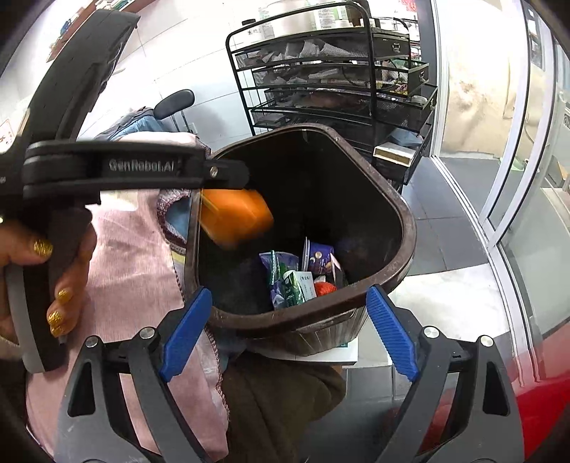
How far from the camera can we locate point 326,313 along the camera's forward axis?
5.36 inches

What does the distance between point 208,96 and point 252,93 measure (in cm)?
27.5

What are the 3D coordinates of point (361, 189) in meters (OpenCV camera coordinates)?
(0.085, -0.047, 0.245)

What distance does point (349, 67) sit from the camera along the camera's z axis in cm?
37.4

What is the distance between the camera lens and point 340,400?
441mm

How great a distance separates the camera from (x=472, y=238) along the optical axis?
77.1 centimetres

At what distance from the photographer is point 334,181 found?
32.8cm

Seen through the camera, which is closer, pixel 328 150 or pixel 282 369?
pixel 328 150

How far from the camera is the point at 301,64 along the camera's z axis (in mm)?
447

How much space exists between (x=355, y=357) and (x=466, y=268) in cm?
71.1

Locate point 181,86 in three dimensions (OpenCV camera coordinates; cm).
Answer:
(-66.5, -89.6, 102.7)

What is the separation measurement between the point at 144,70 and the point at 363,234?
5.262ft

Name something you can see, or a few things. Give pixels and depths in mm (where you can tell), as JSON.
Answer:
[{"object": "bin", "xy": [406, 228], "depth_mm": 160}, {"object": "green carton", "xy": [298, 289]}, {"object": "peel", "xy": [233, 217]}]

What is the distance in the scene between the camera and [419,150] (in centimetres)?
49.1

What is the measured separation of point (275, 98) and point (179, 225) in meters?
0.573

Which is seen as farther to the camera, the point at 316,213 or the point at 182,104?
the point at 182,104

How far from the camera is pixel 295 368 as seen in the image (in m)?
0.379

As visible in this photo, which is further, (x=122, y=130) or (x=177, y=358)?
(x=122, y=130)
